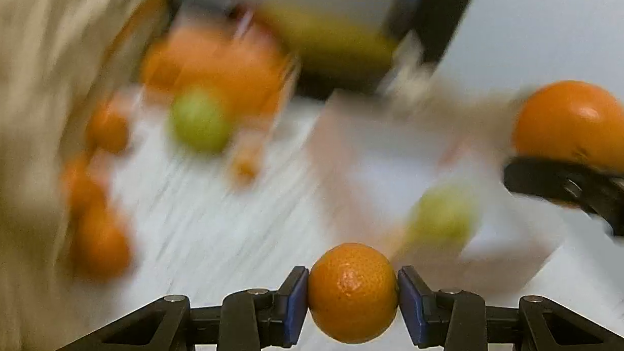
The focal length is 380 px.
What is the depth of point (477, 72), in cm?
95.1
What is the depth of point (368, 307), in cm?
13.3
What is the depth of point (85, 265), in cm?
19.7
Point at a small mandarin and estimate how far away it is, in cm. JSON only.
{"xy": [353, 293], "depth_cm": 13.3}
